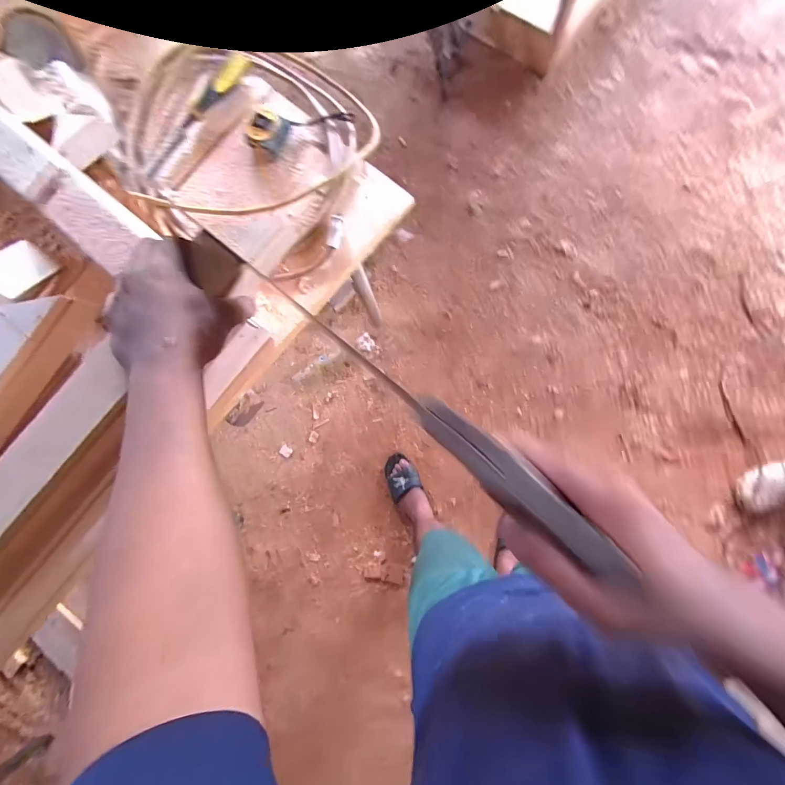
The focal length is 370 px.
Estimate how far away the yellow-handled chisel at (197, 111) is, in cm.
58.7
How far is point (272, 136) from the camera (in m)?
0.549
